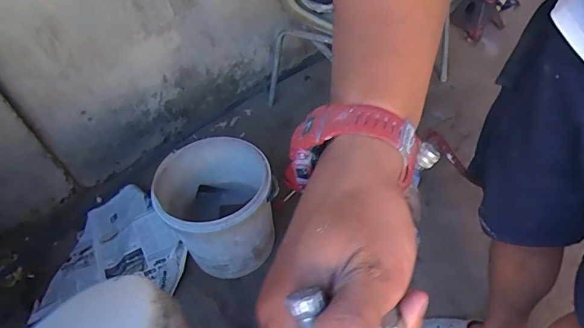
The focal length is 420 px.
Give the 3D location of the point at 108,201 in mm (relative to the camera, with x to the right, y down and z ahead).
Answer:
(-566, 115, 1302)

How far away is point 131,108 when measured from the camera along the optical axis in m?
1.261

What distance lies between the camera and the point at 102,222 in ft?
4.131

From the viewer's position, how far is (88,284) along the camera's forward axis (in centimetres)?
112.5

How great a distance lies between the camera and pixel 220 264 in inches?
43.57

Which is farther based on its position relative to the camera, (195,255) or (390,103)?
(195,255)

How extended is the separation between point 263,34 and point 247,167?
1.804 feet

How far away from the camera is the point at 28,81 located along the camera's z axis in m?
0.983

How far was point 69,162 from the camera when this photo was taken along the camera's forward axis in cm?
122.0

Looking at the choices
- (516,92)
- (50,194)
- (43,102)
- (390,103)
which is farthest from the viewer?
(50,194)

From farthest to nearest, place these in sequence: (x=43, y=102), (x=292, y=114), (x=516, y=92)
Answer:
(x=292, y=114) > (x=43, y=102) > (x=516, y=92)

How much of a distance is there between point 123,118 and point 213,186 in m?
0.349

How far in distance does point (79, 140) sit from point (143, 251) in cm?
36.6

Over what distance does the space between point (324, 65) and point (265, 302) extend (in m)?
1.548

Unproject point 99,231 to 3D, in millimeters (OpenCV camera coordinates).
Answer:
(-565, 197, 1233)

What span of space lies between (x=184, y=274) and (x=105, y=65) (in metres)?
0.598

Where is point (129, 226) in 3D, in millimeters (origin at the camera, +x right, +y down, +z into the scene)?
(-472, 181, 1221)

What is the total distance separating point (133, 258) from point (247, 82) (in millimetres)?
742

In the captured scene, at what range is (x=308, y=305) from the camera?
16.4cm

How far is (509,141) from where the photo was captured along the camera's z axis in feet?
1.984

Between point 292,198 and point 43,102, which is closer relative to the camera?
point 43,102

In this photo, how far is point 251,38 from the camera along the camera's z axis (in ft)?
4.798

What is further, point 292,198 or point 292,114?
point 292,114
